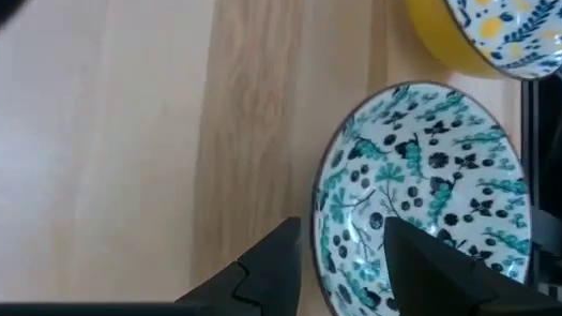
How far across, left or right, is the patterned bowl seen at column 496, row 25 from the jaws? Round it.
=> Right by 11 cm.
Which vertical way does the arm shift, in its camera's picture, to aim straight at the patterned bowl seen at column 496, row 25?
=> Up.
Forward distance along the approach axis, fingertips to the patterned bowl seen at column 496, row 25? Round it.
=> ~15 cm.
